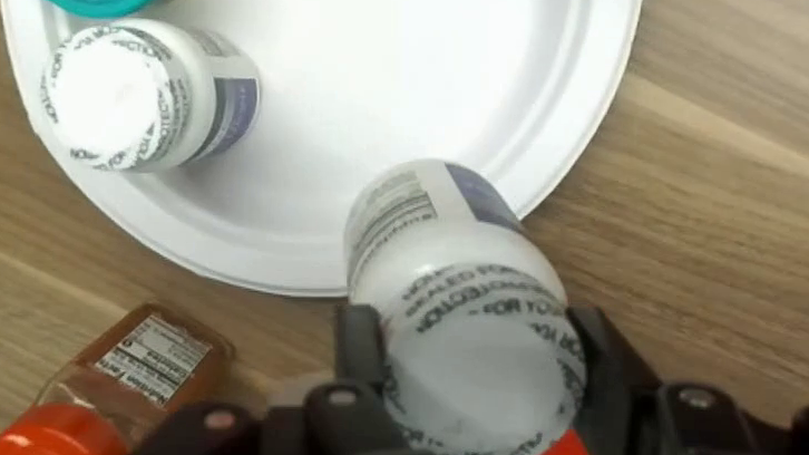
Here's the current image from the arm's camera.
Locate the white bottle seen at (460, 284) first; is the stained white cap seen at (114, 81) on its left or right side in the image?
left
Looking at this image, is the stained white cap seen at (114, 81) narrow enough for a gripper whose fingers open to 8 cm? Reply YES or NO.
YES
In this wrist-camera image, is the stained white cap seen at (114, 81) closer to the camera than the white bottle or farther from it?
farther
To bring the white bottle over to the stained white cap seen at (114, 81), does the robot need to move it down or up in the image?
up
